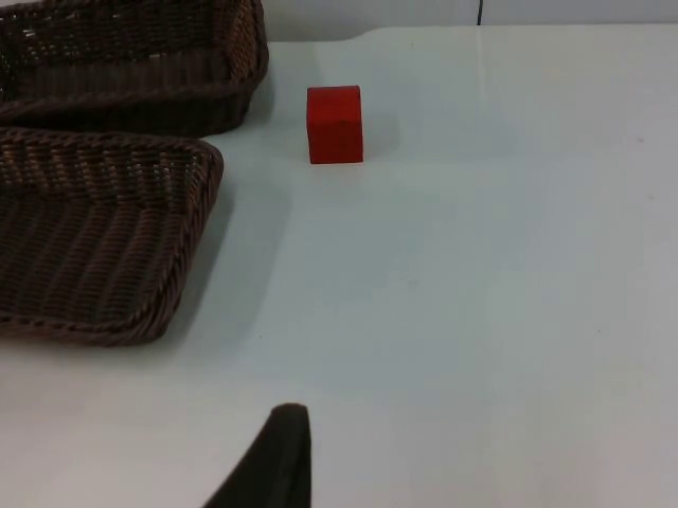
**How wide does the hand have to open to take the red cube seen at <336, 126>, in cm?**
Something like 4.8 centimetres.

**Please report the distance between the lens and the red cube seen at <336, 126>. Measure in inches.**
Roughly 22.0 inches.

